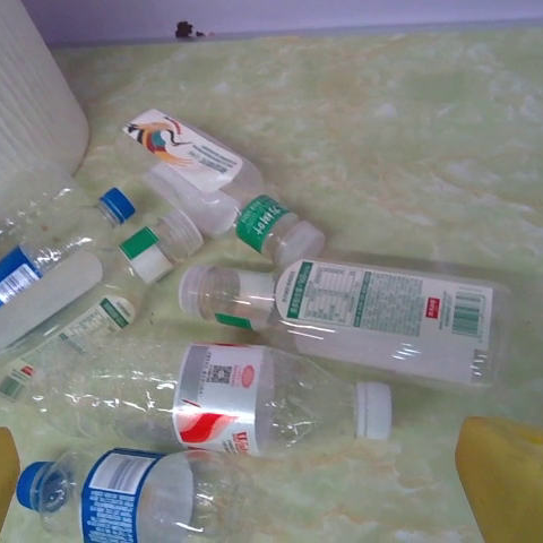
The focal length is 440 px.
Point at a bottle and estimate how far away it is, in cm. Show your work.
Position in the image: (203, 178)
Edge pixels: (194, 221), (247, 160)
Size in pixels = √((247 - 194)² + (221 - 160)²) = 81 px
Actual size ≈ 6.4 cm
Distance from the camera = focal length × actual size / size in pixels = 440 × 6.4 / 81 = 34.8 cm
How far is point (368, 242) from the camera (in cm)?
34.5
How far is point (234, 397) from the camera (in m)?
0.247
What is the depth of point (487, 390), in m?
0.271
